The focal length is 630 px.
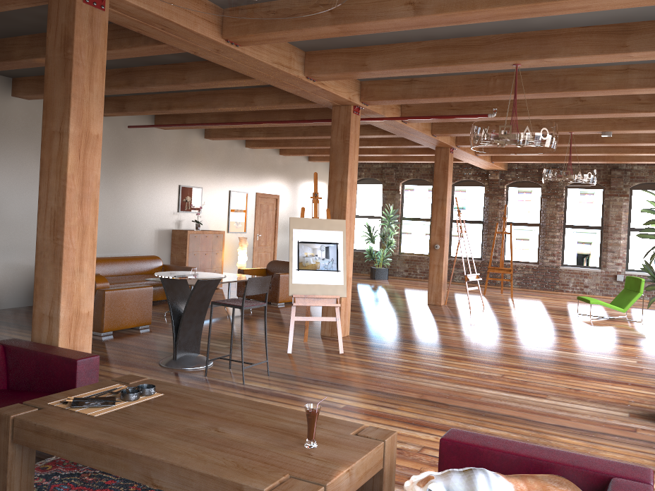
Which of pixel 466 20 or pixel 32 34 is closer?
pixel 466 20

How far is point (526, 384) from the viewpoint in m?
6.32

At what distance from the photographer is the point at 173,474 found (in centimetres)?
253

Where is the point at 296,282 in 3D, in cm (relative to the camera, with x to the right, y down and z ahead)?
(-36, 43, 738)

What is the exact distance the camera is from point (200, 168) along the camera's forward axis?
12963mm

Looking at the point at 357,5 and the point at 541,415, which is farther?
the point at 541,415

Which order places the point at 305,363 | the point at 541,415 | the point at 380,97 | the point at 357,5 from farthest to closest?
the point at 380,97
the point at 305,363
the point at 541,415
the point at 357,5

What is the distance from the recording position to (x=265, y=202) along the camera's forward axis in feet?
50.0

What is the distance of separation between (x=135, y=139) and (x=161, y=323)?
4.13 m

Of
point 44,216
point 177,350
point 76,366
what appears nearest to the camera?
point 76,366

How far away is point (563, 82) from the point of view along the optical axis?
6.94m

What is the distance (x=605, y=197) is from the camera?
49.9 feet

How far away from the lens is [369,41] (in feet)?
20.7

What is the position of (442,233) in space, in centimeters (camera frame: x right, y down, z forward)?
(225, -23, 1215)

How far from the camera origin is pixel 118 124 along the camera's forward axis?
35.9 ft

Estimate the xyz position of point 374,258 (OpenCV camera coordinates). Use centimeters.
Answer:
(136, 37, 1810)

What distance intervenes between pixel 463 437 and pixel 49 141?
3.41m

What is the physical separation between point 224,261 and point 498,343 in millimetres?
7163

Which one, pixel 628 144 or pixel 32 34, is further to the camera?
pixel 628 144

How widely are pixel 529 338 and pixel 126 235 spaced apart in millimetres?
7084

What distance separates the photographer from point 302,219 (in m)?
7.56

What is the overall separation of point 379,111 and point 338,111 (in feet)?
2.39

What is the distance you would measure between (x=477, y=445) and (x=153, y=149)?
400 inches
